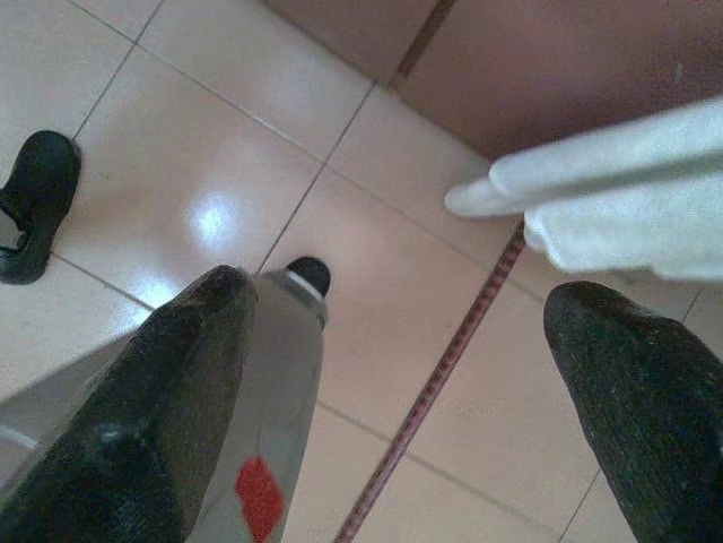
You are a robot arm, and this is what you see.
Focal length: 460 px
> What's the extra depth of the spot at pixel (475, 285) beyond the spot at pixel (699, 157)?
About 43.8 centimetres.
> Estimate the distance from the camera to the spot at pixel (456, 515).
About 70.8 centimetres.
> what depth is the spot at pixel (484, 497) at
About 71.2 centimetres.
> depth of the spot at pixel (441, 147)
About 65.7 centimetres.
> Next: depth of the spot at pixel (382, 218) minus depth of the spot at pixel (193, 307).
About 58.4 centimetres.
> Length of the straight line joining the spot at pixel (382, 218) and the spot at pixel (484, 497)?
About 46.7 centimetres.
> Can you estimate how far the spot at pixel (699, 157) is from the spot at pixel (475, 285)?
About 44.7 centimetres.
